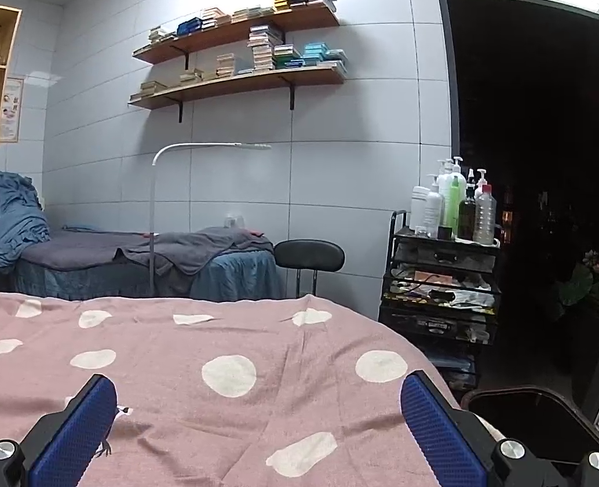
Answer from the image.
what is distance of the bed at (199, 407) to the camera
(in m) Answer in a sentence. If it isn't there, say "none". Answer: The photo places the bed at (199, 407) at a depth of 0.35 metres.
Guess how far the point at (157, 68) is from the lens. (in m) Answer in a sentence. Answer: Looking through the camera, the point at (157, 68) is about 1.94 metres away.
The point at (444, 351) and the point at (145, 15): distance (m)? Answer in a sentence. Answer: In the real scene, the point at (444, 351) and the point at (145, 15) are separated by 2.61 metres, point to point.
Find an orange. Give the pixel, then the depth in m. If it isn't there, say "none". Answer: none
